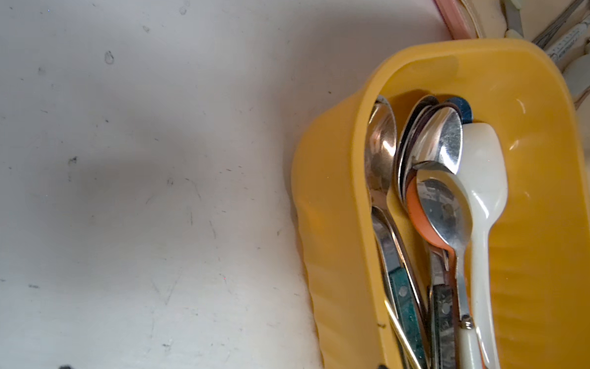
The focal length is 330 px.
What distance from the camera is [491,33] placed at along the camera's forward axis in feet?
0.969

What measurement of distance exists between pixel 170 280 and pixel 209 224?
33mm

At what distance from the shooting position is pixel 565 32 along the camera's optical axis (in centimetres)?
35.3

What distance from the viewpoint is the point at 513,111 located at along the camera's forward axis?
0.233m

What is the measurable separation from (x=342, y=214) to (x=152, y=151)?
9.2 centimetres

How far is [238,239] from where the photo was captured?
0.568ft

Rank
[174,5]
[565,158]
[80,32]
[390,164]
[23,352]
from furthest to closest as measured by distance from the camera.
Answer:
1. [565,158]
2. [390,164]
3. [174,5]
4. [80,32]
5. [23,352]

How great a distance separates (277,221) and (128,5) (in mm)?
127

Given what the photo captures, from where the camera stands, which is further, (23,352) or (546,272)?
(546,272)

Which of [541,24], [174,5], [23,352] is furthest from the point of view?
[541,24]

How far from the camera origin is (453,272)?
0.728 ft

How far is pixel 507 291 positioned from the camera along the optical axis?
25.6cm

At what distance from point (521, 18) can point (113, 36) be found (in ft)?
1.065

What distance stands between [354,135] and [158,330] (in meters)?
0.120

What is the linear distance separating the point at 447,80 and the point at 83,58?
0.619 feet

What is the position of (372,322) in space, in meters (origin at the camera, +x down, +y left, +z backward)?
(0.050, -0.028, -0.135)

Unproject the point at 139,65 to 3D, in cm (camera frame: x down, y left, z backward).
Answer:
(-5.4, 7.5, -15.0)

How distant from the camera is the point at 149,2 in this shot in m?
0.155

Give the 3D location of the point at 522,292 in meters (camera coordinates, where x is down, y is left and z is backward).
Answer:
(0.067, -0.144, -0.250)

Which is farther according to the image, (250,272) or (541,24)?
(541,24)

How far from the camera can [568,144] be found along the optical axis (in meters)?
0.223

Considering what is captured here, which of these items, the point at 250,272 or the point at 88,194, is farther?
the point at 250,272

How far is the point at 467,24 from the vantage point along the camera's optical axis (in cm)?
27.7
